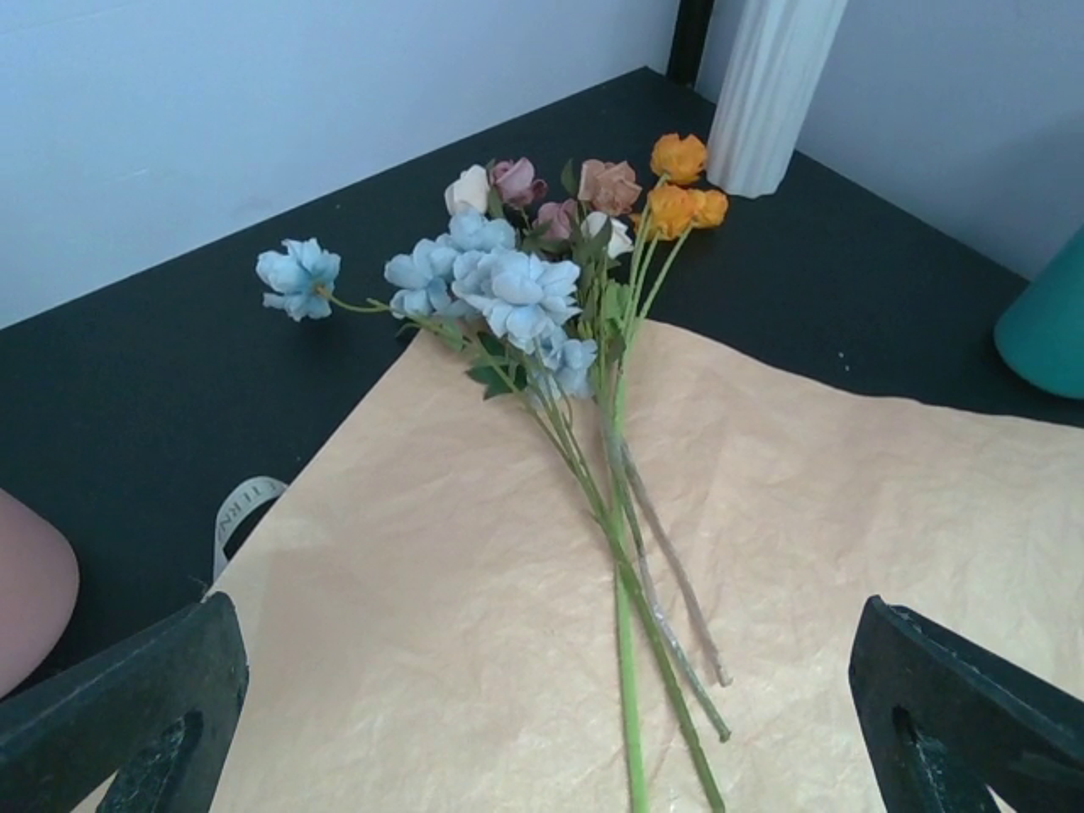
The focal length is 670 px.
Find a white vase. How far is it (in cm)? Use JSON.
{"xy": [785, 34], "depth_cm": 53.5}
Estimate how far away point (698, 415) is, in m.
0.488
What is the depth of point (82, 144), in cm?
47.2
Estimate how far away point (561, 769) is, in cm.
34.4
